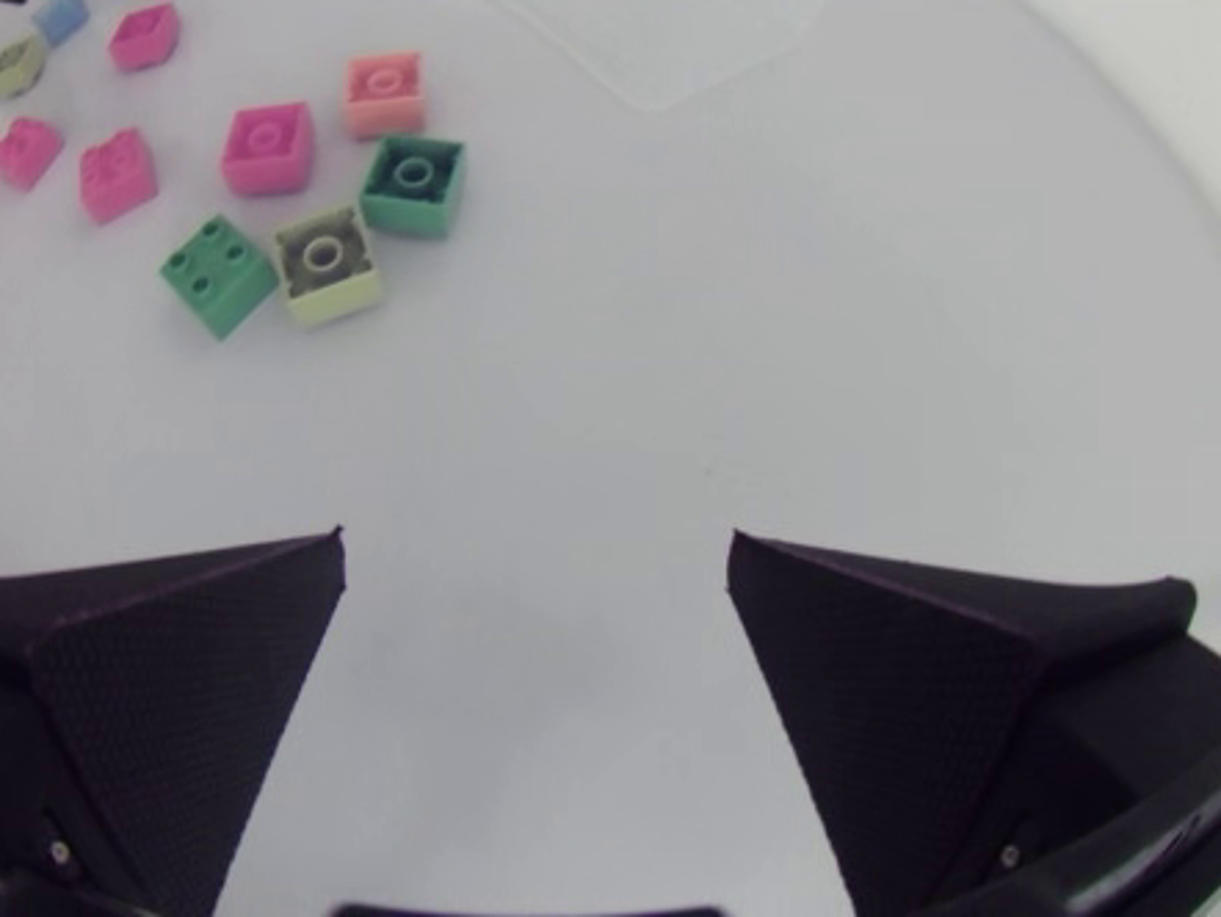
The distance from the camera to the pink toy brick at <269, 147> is 0.214 metres.
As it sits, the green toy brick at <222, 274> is 0.022 metres tall.
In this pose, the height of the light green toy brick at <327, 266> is 0.022 metres.
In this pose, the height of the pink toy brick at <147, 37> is 0.023 metres.
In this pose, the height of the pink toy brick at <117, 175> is 0.023 metres.
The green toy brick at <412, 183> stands 0.022 metres high.
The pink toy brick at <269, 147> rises 0.023 metres from the table.
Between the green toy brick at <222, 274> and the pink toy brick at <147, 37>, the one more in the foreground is the green toy brick.
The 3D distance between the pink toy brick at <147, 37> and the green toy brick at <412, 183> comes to 0.187 metres.
